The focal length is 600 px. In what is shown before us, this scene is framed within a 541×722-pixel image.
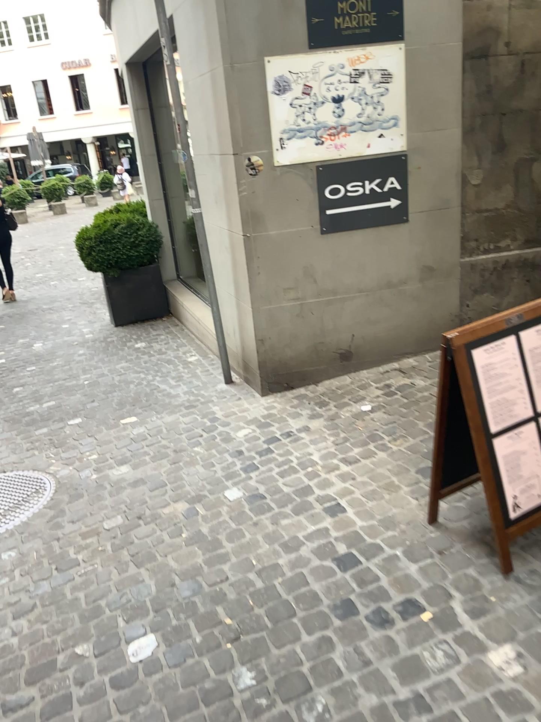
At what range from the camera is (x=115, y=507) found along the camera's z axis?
9.62 feet

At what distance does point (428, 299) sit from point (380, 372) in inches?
22.5

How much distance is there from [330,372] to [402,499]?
1510 millimetres

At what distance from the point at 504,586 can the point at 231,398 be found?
2.32m

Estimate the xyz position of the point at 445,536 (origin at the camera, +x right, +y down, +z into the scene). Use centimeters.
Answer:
(67, 70, 231)

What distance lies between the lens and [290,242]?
12.1 feet

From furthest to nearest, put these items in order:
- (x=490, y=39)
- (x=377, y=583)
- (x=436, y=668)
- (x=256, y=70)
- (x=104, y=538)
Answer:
(x=490, y=39)
(x=256, y=70)
(x=104, y=538)
(x=377, y=583)
(x=436, y=668)

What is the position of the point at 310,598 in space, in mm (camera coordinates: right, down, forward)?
(143, 859, 2117)

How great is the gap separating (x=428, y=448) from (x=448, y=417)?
837mm

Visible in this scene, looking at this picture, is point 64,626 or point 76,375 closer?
point 64,626

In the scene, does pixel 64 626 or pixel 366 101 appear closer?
pixel 64 626

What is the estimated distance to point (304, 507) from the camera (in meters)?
2.66

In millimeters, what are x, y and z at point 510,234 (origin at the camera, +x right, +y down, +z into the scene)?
(1583, -782, 3965)

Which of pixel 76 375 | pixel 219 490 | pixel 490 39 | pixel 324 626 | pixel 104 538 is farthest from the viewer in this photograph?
pixel 76 375

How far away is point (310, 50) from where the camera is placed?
131 inches

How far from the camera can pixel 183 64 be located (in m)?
3.95

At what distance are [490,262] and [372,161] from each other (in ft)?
3.59

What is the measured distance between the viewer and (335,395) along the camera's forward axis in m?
3.76

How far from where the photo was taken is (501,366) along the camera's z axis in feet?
6.68

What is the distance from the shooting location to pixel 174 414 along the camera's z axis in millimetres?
3918

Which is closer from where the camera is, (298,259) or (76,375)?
(298,259)

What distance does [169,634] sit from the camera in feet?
6.74

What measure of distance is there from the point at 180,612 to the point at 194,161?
3072 mm
